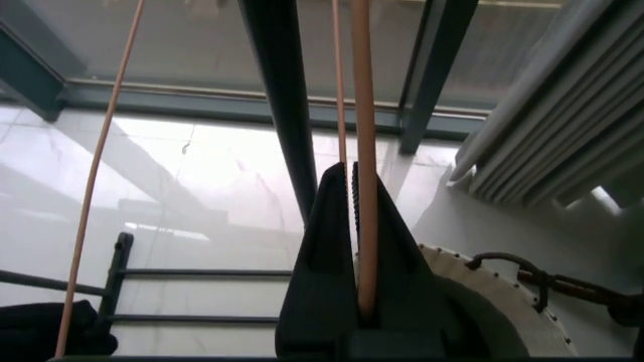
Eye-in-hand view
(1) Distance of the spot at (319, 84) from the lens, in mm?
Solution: 1213 mm
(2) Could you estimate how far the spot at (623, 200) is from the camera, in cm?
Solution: 108.0 cm
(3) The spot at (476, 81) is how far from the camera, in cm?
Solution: 106.6 cm
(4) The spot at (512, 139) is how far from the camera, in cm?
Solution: 88.3 cm
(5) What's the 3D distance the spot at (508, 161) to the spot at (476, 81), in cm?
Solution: 29.0 cm
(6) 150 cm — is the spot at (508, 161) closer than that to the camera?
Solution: yep
